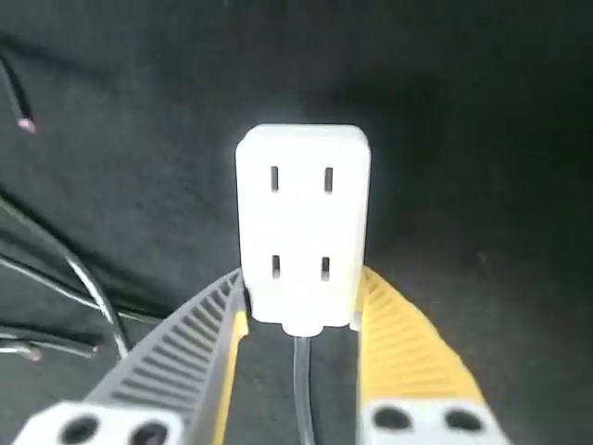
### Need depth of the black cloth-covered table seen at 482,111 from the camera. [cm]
roughly 11.3 centimeters

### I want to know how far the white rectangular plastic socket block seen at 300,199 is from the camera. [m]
roughly 0.103 meters

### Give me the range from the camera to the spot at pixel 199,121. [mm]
roughly 133 millimeters

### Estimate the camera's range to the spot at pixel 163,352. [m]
roughly 0.092 meters

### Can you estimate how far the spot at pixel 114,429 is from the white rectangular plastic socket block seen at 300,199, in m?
roughly 0.061 meters

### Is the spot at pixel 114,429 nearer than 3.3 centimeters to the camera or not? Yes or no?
no

